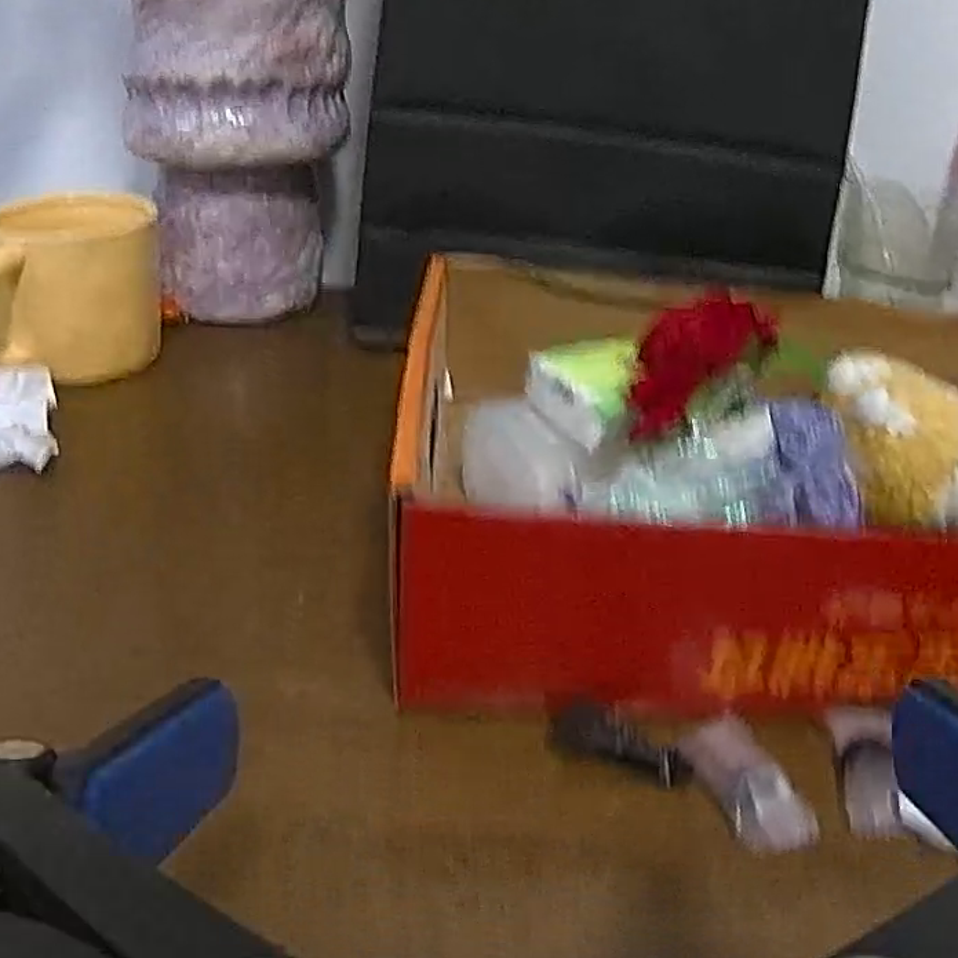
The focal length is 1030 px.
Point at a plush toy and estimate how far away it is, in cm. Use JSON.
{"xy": [935, 459], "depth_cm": 40.0}
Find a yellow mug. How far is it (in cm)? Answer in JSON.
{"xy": [62, 284], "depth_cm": 45.2}
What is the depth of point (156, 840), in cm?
11.4
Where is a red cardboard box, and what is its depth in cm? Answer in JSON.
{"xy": [514, 608], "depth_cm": 27.7}
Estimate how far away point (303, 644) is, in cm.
31.8
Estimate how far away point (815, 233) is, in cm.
54.8
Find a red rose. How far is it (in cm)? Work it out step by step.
Position in the image: (698, 341)
Edges: (629, 402), (752, 303)
Apparent size = √((752 − 629)² + (402 − 303)²) = 158 px
True size ≈ 5.0 cm
Depth = focal length × true size ÷ apparent size = 1030 × 5.0 ÷ 158 = 32.6 cm
